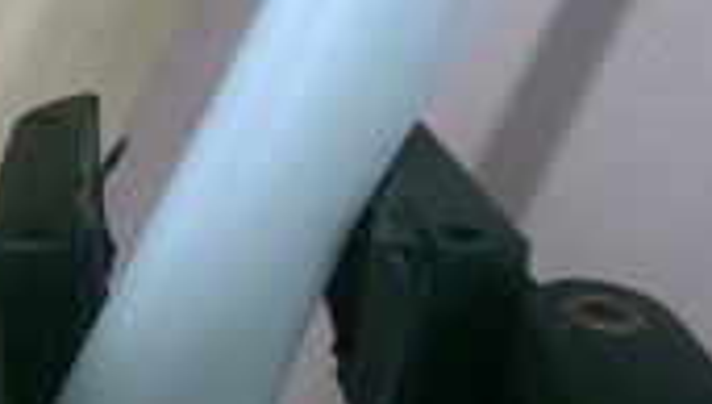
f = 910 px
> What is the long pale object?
A smooth white tube or rod
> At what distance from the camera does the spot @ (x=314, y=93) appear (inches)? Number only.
3.4
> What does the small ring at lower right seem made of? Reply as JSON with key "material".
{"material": "brass-coloured metal"}
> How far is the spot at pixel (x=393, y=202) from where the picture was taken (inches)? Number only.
3.7
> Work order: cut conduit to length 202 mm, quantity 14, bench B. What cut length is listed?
202 mm
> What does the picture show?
A smooth, pale cylindrical object slants between two black gripper jaws with ragged inner pads, over a pinkish-grey surface with a wood-like area at the upper left.
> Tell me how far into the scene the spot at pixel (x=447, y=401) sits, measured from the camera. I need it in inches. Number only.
3.5
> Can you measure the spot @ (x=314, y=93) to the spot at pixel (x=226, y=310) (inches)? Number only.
0.9
